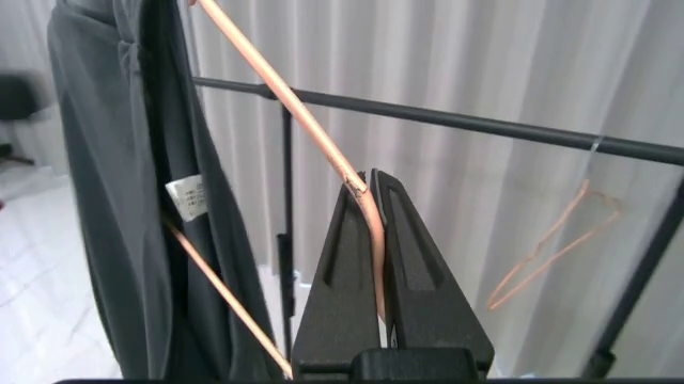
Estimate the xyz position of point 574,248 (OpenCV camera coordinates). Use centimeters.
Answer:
(73.7, 18.1, 105.1)

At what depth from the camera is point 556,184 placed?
105.4 centimetres

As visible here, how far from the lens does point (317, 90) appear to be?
133.9 centimetres

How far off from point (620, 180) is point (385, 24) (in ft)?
2.774

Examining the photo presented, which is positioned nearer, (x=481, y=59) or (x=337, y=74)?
(x=481, y=59)

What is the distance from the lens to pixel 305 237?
5.621ft

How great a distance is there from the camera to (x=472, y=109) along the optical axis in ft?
3.575

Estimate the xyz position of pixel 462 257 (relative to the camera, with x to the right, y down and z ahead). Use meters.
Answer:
(0.480, 0.259, 1.313)

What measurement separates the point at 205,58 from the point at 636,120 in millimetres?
1594

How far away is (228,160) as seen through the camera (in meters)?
1.713

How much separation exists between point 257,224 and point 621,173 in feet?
4.986

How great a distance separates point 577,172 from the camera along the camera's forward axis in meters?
1.013

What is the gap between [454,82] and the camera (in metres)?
1.086

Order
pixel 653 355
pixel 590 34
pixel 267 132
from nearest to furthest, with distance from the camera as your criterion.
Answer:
pixel 590 34
pixel 653 355
pixel 267 132

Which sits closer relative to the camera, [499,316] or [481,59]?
[481,59]

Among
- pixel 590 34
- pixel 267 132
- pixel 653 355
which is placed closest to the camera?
pixel 590 34

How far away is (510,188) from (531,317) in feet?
1.577

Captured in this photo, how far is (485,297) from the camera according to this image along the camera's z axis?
4.289 ft

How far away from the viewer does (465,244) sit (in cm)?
128.5

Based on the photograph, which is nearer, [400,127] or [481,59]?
[481,59]

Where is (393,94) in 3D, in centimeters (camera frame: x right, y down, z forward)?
(19.9, -33.4, 120.2)

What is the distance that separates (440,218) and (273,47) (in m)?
0.937

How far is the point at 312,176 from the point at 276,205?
0.909 ft
